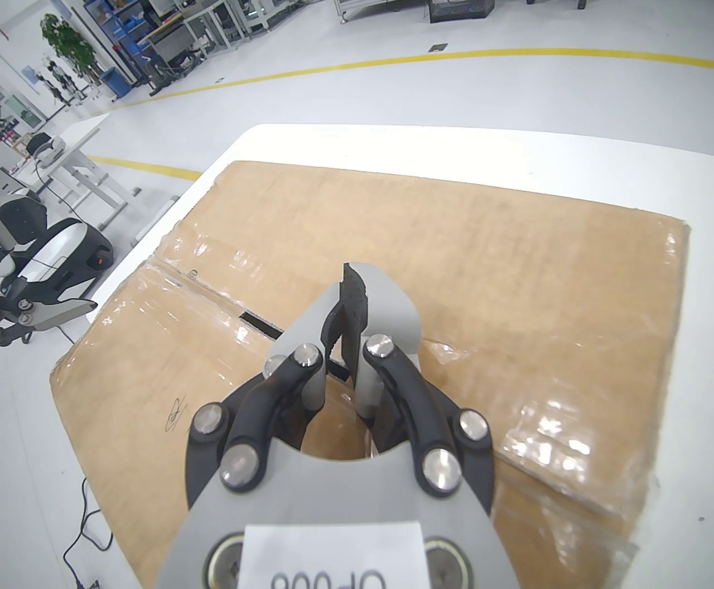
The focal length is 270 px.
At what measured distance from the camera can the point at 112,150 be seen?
3.143m

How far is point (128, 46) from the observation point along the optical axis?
3650 millimetres

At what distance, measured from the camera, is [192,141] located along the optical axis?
2.401 m

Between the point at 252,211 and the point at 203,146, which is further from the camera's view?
the point at 203,146

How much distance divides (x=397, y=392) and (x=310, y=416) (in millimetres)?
34

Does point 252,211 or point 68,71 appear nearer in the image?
point 252,211

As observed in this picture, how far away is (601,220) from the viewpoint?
0.107 metres

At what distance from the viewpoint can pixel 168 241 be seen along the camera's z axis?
0.214m

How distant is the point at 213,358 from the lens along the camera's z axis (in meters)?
0.138

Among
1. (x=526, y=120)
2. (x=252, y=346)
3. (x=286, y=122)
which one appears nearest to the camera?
(x=252, y=346)

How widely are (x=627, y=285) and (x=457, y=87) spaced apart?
1.924 metres

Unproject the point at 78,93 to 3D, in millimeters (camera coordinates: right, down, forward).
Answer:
(-4700, -3374, 4249)

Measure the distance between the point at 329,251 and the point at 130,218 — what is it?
254.8cm

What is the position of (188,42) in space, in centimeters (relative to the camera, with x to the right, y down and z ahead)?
(-241.8, -371.1, 381.8)

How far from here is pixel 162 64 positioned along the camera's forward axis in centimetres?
379.7

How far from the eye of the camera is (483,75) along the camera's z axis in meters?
1.491

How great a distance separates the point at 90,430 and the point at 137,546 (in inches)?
3.01

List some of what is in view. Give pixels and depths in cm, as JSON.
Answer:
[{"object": "short dark slit", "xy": [259, 323], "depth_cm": 14.2}]
